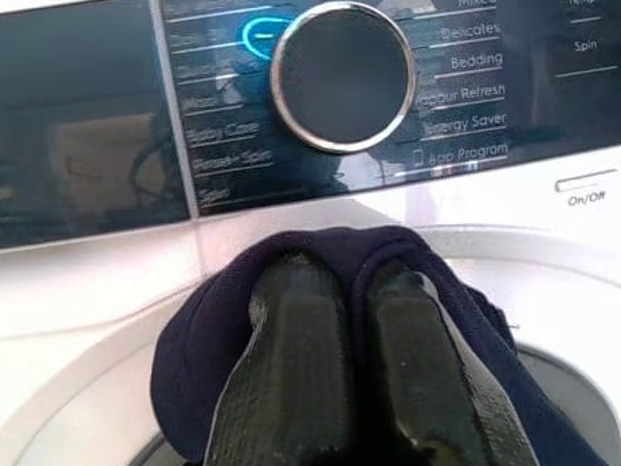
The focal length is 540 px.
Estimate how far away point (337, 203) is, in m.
0.224
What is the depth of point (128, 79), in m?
0.199
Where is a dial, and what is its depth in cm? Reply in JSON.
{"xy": [342, 75], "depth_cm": 20.4}
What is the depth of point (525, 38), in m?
0.213
